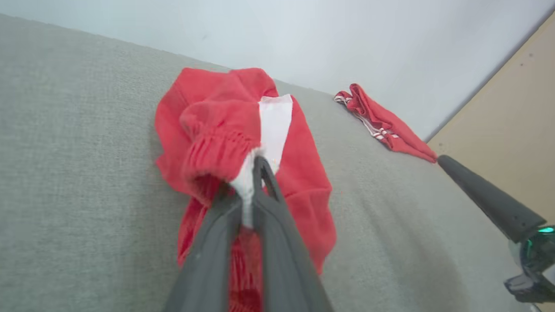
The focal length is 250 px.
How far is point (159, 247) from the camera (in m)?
0.152
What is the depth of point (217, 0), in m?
0.511
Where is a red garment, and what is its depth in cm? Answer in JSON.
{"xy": [389, 129], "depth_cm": 46.1}
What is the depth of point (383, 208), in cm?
29.0
